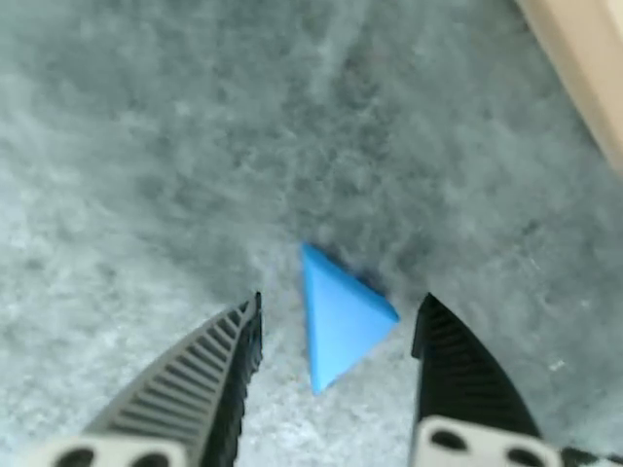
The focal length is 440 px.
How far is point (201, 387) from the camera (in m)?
0.09
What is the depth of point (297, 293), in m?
0.12
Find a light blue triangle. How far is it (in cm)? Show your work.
Position in the image: (341, 317)
Endpoints: (307, 318), (396, 313)
Span in pixels = √((396 − 307)² + (318 − 313)²) = 89 px
True span ≈ 2.4 cm
Distance from the camera = focal length × true span / span in pixels = 440 × 2.4 / 89 = 11.9 cm
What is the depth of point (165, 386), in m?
0.09
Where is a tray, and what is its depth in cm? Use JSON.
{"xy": [585, 57], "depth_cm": 8.9}
